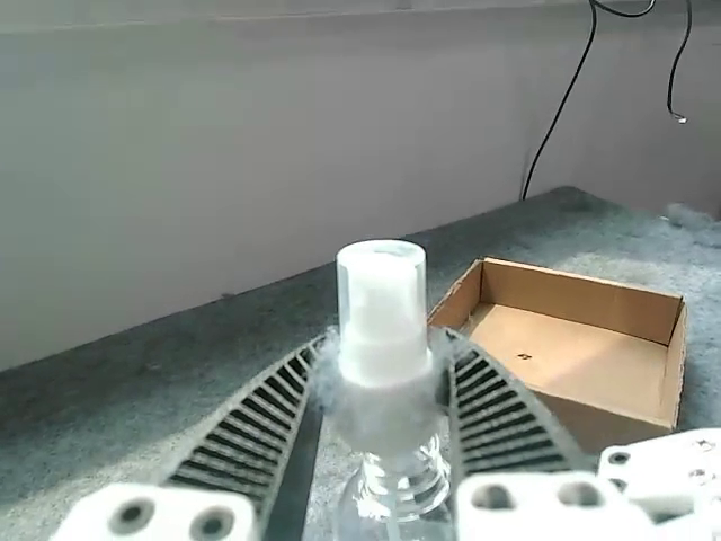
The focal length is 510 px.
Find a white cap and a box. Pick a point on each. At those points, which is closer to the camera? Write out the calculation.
White cap: pixel (381, 273), depth ≈ 9.7 cm
Box: pixel (597, 346), depth ≈ 39.1 cm
Depths: 9.7 < 39.1
Closer to the camera: white cap
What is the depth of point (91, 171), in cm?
39.1
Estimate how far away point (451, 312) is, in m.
0.402
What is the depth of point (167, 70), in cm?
39.8
